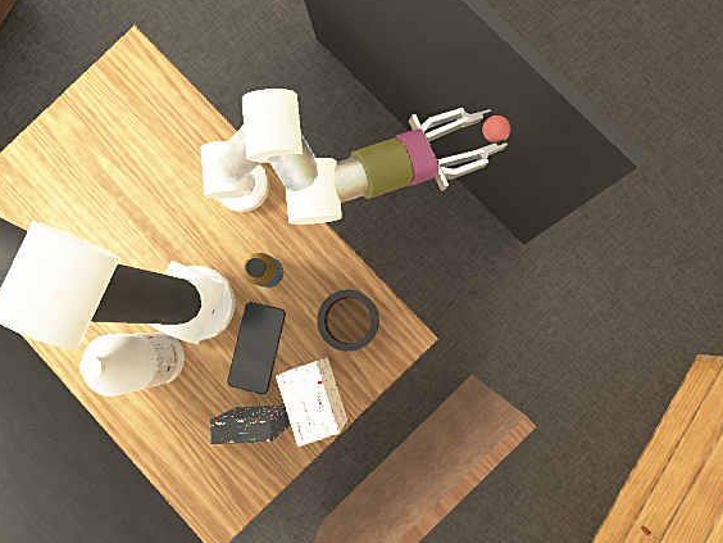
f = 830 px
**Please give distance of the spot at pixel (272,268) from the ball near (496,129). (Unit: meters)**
0.42m

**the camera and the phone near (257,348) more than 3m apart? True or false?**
False

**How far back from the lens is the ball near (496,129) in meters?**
1.18m

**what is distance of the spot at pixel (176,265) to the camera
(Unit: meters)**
1.30m

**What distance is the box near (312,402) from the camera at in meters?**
1.23m

